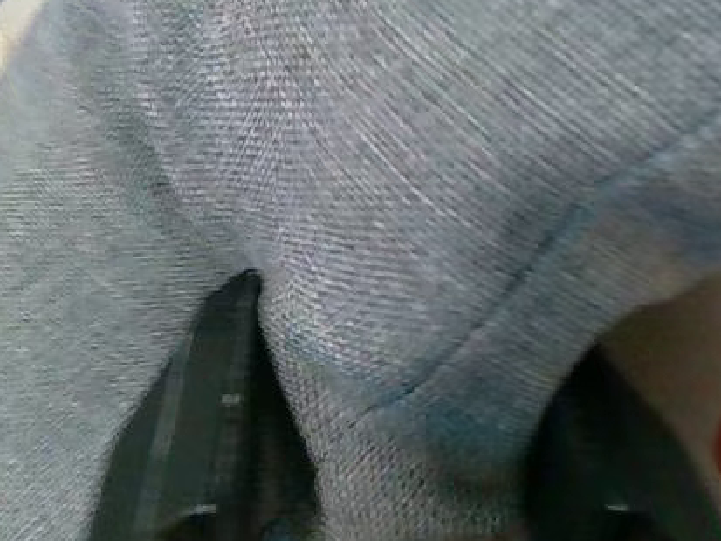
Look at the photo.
Question: The spot at [103, 173]: more than 5 cm from the lens or not? Write 1 for yes and 0 for no.
Answer: 1

Question: checking depth order, the grey fabric at pixel [419, 229] or the spot at [114, 395] nearer the camera?
Answer: grey fabric at pixel [419, 229]

Question: what is distance of the spot at [107, 383] to the camera
Measure in cm. Number only.
Answer: 10.3

Question: Give the 3D distance separating the spot at [103, 173] and the grey fabric at pixel [419, 229]. Measure in cm. Number only.
Answer: 5.8

Question: Would you say the spot at [536, 397] lies more than 10 cm from where the camera is? Write 1 for yes and 0 for no.
Answer: 0

